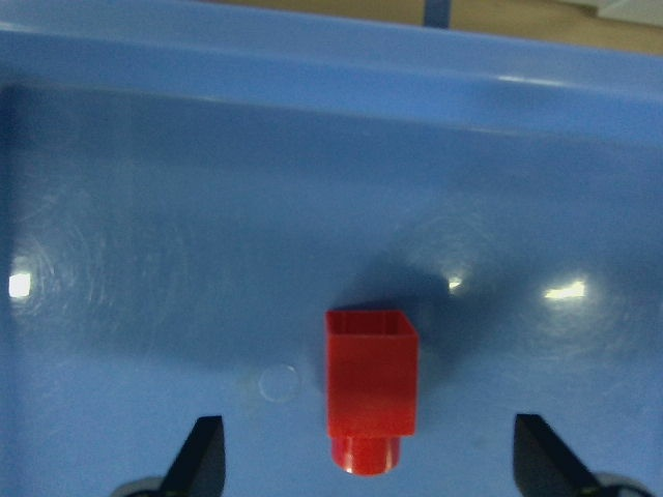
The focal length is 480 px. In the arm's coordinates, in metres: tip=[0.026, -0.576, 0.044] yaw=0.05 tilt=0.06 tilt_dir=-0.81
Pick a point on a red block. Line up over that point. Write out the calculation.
Red block: pixel (372, 384)
Spot straight below the gripper: (370, 416)
Offset right in the picture ≈ 0.001 m
Offset up in the picture ≈ 0.012 m
Picture right, in the arm's axes = (cos(yaw), sin(yaw)) = (cos(0.05), sin(0.05)) = (0.999, 0.050)
Picture up, in the arm's axes = (-sin(yaw), cos(yaw)) = (-0.050, 0.999)
Move = offset right × picture right + offset up × picture up = 0.001 × (0.999, 0.050) + 0.012 × (-0.050, 0.999) = (0.000, 0.012) m
Goal = tip + move = (0.026, -0.576) + (0.000, 0.012) = (0.026, -0.564) m
Length of the move = √(0.000² + 0.012²) = 0.012 m
Lined up before the move (within 0.02 m)? 0.012 < 0.02, so yes
